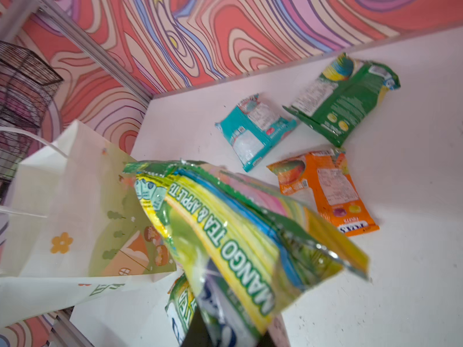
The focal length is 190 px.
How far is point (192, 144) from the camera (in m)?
0.556
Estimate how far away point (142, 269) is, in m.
0.358
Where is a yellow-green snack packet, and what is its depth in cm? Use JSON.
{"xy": [254, 247], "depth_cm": 6.7}
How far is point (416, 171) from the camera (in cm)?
29.4
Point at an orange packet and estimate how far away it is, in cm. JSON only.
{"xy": [312, 175], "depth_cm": 31.7}
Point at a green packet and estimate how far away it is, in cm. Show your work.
Position in the image: (351, 87)
Edges: (321, 73), (365, 116)
Size in pixels = √((365 - 321)² + (116 - 73)²) = 62 px
Physical size ≈ 12.2 cm
Distance = focal length × physical size / size in pixels = 190 × 12.2 / 62 = 37.4 cm
